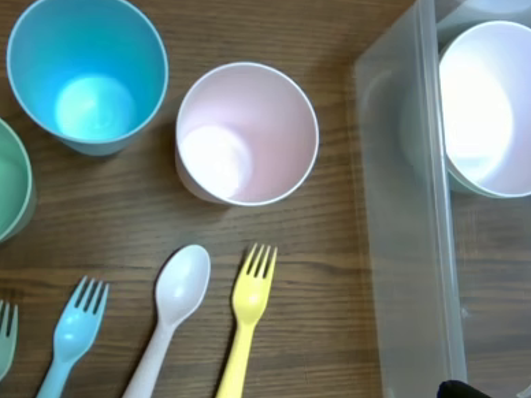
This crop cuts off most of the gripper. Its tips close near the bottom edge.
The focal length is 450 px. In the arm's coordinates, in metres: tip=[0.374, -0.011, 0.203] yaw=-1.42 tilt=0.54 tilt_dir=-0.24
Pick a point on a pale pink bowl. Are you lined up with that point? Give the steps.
Pale pink bowl: at (248, 133)
Going straight down, the gripper lands at: (147, 298)
Error right in the picture ≈ 0.064 m
Error up in the picture ≈ 0.113 m
Picture right, in the arm's axes = (cos(yaw), sin(yaw)) = (cos(-1.42), sin(-1.42)) = (0.150, -0.989)
Picture up, in the arm's axes = (-sin(yaw), cos(yaw)) = (0.989, 0.150)
Move = error right × picture right + error up × picture up = 0.064 × (0.150, -0.989) + 0.113 × (0.989, 0.150) = (0.121, -0.046) m
Target = tip + move = (0.374, -0.011) + (0.121, -0.046) = (0.495, -0.057) m
Distance to move = √(0.121² + (-0.046)²) = 0.129 m
Lined up (within 0.02 m)? 0.129 ≥ 0.02, so no
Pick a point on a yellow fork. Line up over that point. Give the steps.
Yellow fork: at (257, 271)
Going straight down, the gripper lands at: (147, 298)
Error right in the picture ≈ 0.078 m
Error up in the picture ≈ 0.019 m
Picture right, in the arm's axes = (cos(yaw), sin(yaw)) = (cos(-1.42), sin(-1.42)) = (0.150, -0.989)
Picture up, in the arm's axes = (-sin(yaw), cos(yaw)) = (0.989, 0.150)
Move = error right × picture right + error up × picture up = 0.078 × (0.150, -0.989) + 0.019 × (0.989, 0.150) = (0.030, -0.074) m
Target = tip + move = (0.374, -0.011) + (0.030, -0.074) = (0.404, -0.085) m
Distance to move = √(0.030² + (-0.074)²) = 0.080 m
Lined up before moving (within 0.02 m)? 0.080 ≥ 0.02, so no
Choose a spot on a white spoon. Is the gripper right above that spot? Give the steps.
White spoon: at (184, 278)
Going straight down, the gripper lands at: (147, 298)
Error right in the picture ≈ 0.023 m
Error up in the picture ≈ 0.015 m
Picture right, in the arm's axes = (cos(yaw), sin(yaw)) = (cos(-1.42), sin(-1.42)) = (0.150, -0.989)
Picture up, in the arm's axes = (-sin(yaw), cos(yaw)) = (0.989, 0.150)
Move = error right × picture right + error up × picture up = 0.023 × (0.150, -0.989) + 0.015 × (0.989, 0.150) = (0.018, -0.020) m
Target = tip + move = (0.374, -0.011) + (0.018, -0.020) = (0.392, -0.031) m
Distance to move = √(0.018² + (-0.020)²) = 0.027 m
Lined up (within 0.02 m)? 0.027 ≥ 0.02, so no
